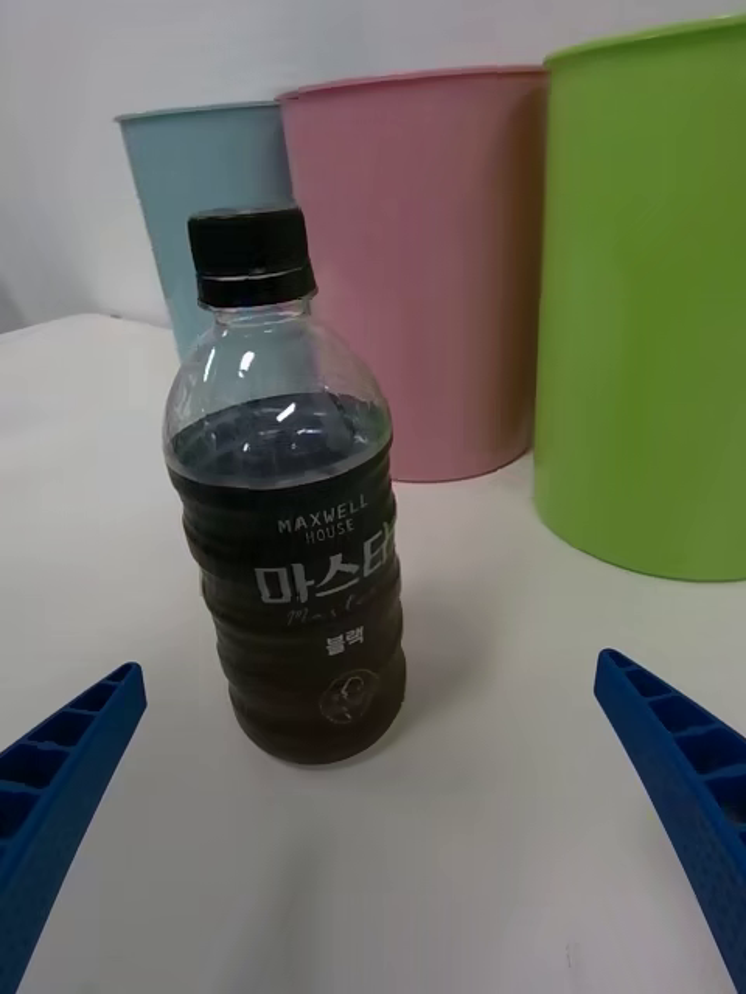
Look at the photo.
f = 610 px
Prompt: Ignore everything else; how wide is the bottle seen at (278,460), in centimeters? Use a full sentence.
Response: The bottle seen at (278,460) has a width of 6 cm.

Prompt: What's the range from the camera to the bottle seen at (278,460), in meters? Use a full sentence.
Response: The bottle seen at (278,460) lies at roughly 0.16 m from the camera.

